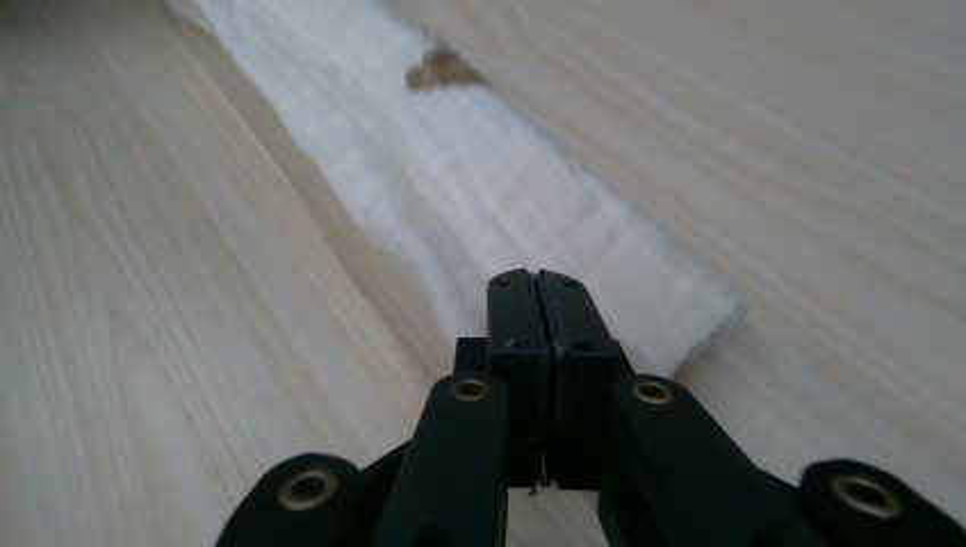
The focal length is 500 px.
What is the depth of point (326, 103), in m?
0.19
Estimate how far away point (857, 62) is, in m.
0.19
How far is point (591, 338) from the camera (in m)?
0.08
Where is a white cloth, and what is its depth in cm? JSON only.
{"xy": [475, 199], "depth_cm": 14.3}
